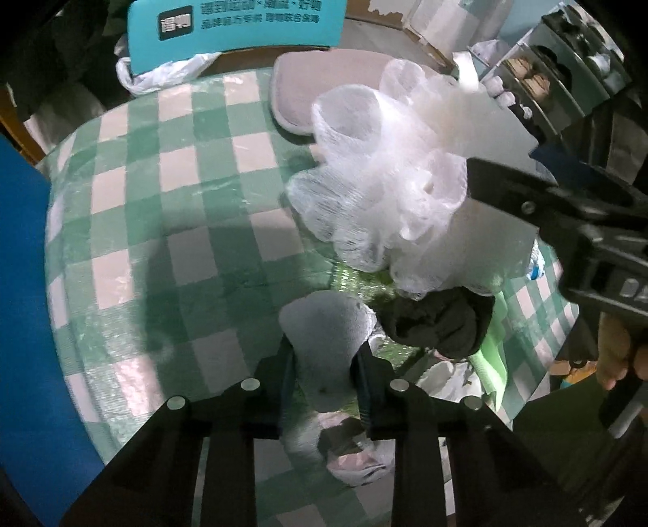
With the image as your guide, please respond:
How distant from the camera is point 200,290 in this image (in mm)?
141

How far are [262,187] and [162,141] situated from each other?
3.71 inches

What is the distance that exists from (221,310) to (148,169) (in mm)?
120

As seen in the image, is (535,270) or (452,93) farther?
(535,270)

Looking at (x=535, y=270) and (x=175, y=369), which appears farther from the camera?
(x=535, y=270)

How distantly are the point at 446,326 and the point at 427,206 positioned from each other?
0.245ft

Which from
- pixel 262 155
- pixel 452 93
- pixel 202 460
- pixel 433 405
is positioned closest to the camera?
pixel 433 405

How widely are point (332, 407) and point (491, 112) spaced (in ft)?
0.558

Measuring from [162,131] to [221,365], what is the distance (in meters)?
0.182

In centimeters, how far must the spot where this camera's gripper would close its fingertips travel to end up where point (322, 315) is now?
2.5

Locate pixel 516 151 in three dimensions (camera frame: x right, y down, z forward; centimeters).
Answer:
(9.7, -6.1, 8.4)

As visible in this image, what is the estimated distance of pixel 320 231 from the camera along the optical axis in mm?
149

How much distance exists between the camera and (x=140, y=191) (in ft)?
0.441

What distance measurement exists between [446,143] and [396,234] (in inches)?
2.11

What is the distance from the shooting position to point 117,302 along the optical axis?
0.382ft

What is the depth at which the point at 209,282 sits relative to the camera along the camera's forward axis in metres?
0.144

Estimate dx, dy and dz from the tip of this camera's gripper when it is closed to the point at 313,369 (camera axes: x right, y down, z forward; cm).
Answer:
(-0.4, 0.7, -2.8)

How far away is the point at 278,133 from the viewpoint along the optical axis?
0.578 ft

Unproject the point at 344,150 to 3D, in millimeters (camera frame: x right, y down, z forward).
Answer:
(10, -59, 108)

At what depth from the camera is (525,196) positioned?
0.216 feet

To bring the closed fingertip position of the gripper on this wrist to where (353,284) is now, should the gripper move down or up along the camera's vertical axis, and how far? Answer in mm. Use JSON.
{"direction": "up", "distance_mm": 27}

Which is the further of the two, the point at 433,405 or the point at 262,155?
the point at 262,155

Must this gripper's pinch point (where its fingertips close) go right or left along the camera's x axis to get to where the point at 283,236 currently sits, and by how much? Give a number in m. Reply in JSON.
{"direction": "left", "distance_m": 0.026}

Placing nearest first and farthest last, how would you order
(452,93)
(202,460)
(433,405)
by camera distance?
(433,405), (452,93), (202,460)

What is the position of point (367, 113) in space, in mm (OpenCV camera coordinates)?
(19, -69, 90)

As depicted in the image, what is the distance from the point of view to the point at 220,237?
0.152m

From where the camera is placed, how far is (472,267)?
0.364 ft
